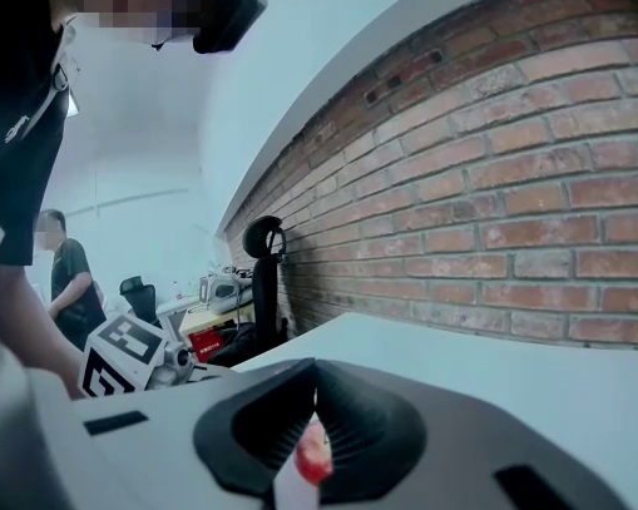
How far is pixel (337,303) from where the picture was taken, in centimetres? 68.2 centimetres
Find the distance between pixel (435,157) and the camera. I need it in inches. 13.1 inches
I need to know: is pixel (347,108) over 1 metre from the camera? no
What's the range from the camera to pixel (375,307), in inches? 21.2 inches
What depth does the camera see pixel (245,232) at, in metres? 0.623 metres
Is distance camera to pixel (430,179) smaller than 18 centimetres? no
